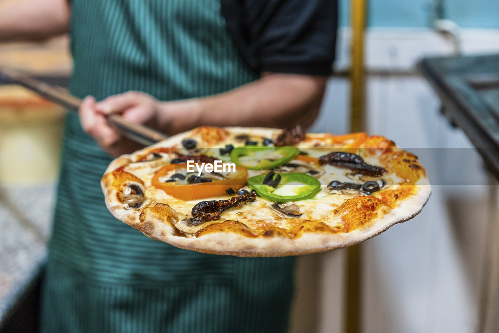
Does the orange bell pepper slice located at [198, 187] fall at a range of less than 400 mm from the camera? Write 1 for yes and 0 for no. 0
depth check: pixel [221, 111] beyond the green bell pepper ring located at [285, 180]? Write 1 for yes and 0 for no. 1
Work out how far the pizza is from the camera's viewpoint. Looks like 589 mm.
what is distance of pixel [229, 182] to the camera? Looks like 600 mm.
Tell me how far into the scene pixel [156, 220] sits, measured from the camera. Looks like 539 mm.
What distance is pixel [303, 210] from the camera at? I'd say 577 mm.
